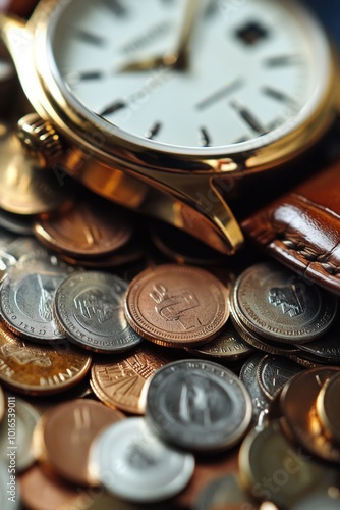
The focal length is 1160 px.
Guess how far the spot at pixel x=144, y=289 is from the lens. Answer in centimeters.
About 19.7cm.
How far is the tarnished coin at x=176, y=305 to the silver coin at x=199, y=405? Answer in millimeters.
I get 22mm.
